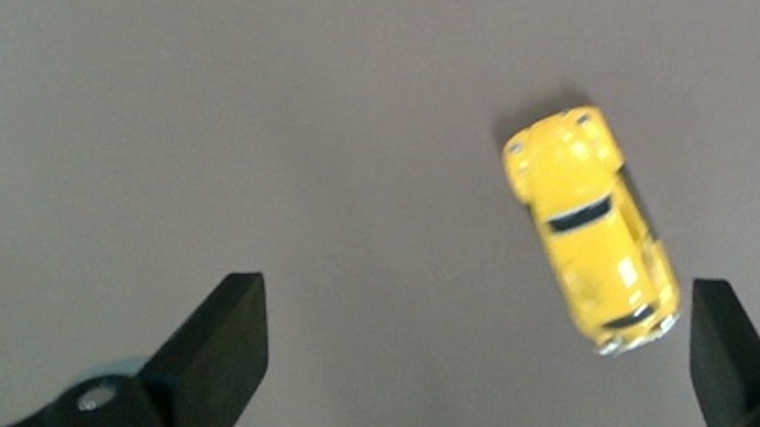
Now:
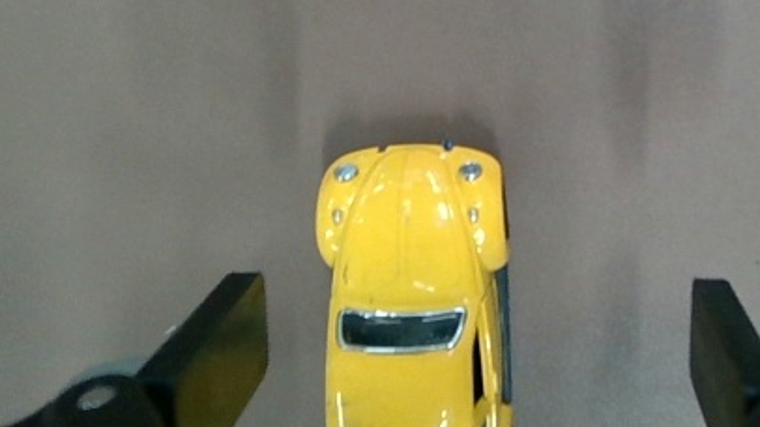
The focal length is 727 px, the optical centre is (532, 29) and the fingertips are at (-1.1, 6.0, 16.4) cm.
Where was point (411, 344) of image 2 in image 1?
[589, 221]
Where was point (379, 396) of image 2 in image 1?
[582, 253]
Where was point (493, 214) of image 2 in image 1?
[606, 138]
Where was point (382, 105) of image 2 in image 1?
[516, 102]
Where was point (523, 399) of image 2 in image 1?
[666, 233]
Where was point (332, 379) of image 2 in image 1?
[555, 256]
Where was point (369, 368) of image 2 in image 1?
[572, 240]
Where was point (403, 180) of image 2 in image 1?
[549, 140]
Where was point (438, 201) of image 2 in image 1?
[573, 143]
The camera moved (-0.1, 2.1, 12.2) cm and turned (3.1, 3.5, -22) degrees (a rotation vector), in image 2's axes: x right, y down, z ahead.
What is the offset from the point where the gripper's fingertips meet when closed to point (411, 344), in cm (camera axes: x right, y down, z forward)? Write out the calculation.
Match in image 1: (589, 221)
Lens distortion: small
Corrected for the turn = (589, 221) rotated by (-3.1, -3.5, 22) degrees = (461, 262)
Parallax in y = 262 - 344 = -82 px
Pixels from centre = 262 - 29 = 233 px
Depth = (focal length × move down - pixels from centre × move ahead) / parallax = (727 × 2.1 - 233 × 12.2) / (-82) = (1526.7 - 2842.6) / (-82) = -1315.9 / (-82) = 16.0 cm
Right of the camera = (x - centre x) × depth / focal length = (411 - 532) × 16.0 / 727 = -2.7 cm
Down from the camera = (y - centre y) × depth / focal length = (344 - 29) × 16.0 / 727 = 6.9 cm
From the fingertips = (right, down, depth) - fingertips = (-2.7, 6.9, 16.0) - (-1.1, 6.0, 16.4) = (-1.6, 0.9, -0.4) cm
Between the fingers? yes
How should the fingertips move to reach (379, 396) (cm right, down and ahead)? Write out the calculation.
Match in image 1: (582, 253)
Lens distortion: small
Corrected for the turn = (582, 253) rotated by (-3.1, -3.5, 22) degrees = (442, 290)
Parallax in y = 290 - 396 = -106 px
Pixels from centre = 290 - 29 = 261 px
Depth = (focal length × move down - pixels from centre × move ahead) / parallax = (727 × 2.1 - 261 × 12.2) / (-106) = (1526.7 - 3184.2) / (-106) = -1657.5 / (-106) = 15.6 cm
Right of the camera = (x - centre x) × depth / focal length = (379 - 532) × 15.6 / 727 = -3.3 cm
Down from the camera = (y - centre y) × depth / focal length = (396 - 29) × 15.6 / 727 = 7.9 cm
From the fingertips = (right, down, depth) - fingertips = (-3.3, 7.9, 15.6) - (-1.1, 6.0, 16.4) = (-2.2, 1.9, -0.8) cm
Between the fingers? no
